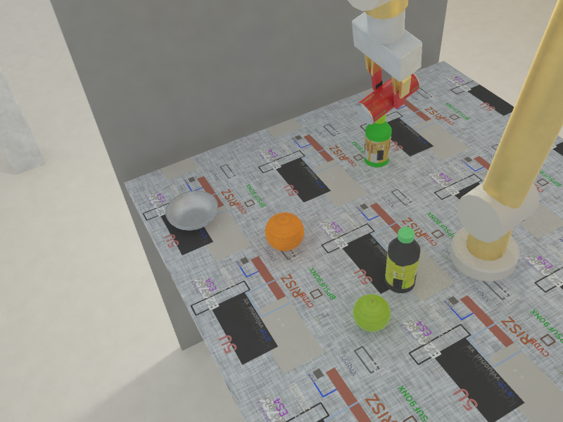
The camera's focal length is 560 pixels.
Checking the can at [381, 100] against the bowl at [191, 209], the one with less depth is the can.
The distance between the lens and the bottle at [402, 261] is 104.5 cm.
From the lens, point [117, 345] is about 206.9 cm away.
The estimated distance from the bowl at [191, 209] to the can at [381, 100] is 50.6 cm.
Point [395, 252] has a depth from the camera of 104.6 cm.
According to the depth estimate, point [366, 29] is 101.2 cm from the camera.
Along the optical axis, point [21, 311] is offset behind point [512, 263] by 110.5 cm.
